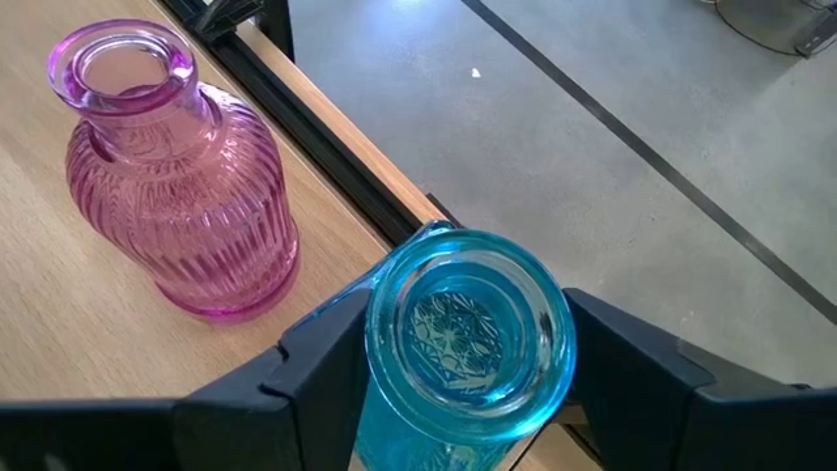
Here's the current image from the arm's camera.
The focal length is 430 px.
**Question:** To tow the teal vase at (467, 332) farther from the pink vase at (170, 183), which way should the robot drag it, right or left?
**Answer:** right

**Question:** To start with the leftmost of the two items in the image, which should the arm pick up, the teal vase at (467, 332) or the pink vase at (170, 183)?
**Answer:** the pink vase

